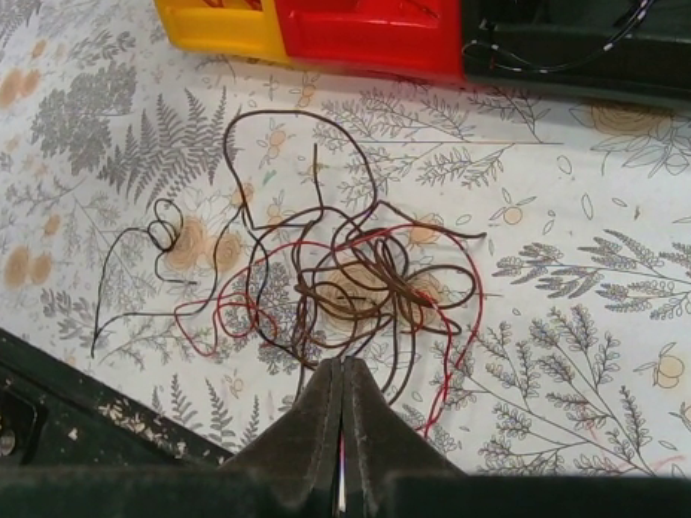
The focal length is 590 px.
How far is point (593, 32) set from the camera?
0.804 feet

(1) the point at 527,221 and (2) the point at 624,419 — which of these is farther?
(1) the point at 527,221

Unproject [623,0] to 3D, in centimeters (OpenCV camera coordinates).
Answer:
(13.4, -12.4, 28.7)

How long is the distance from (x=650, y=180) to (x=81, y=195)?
43.2cm

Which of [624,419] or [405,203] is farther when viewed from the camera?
[405,203]

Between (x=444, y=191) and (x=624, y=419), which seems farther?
(x=444, y=191)

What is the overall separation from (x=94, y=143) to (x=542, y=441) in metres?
0.436

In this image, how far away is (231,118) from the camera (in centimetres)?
42.2

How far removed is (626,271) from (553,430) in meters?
0.077

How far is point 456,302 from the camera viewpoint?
275 mm

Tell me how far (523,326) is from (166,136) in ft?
1.035

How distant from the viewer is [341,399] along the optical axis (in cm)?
11.1

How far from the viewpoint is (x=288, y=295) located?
1.151ft

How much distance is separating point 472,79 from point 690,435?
0.609 feet

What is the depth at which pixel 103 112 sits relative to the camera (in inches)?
20.27

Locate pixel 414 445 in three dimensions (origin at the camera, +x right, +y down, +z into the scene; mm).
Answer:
(11, 29, 88)

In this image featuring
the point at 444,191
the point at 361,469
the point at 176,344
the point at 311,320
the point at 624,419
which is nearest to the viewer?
the point at 361,469

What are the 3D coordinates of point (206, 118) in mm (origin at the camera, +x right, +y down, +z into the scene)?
(-102, -103, 437)

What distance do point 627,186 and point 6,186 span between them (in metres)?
0.555

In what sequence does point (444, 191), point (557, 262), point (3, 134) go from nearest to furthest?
point (557, 262) < point (444, 191) < point (3, 134)

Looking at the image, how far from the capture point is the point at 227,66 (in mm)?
441

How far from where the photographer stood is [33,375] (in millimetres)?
476

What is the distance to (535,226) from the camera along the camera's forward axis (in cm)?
28.2
